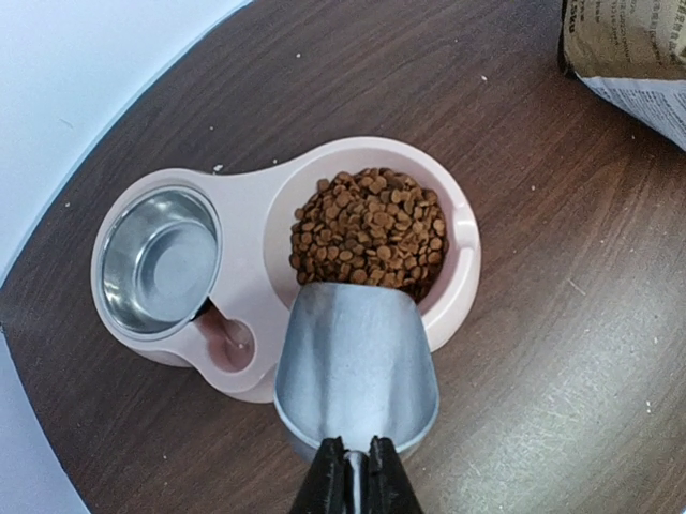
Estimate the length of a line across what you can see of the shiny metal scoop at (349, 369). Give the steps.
Physical size ~ 5.6 cm
Edge pixels: (277, 374), (432, 364)
Size in the image = sqrt((432 - 277)**2 + (374 - 364)**2) = 155 px
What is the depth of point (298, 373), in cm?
11.6
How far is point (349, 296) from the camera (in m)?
0.142
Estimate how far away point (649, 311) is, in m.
0.220
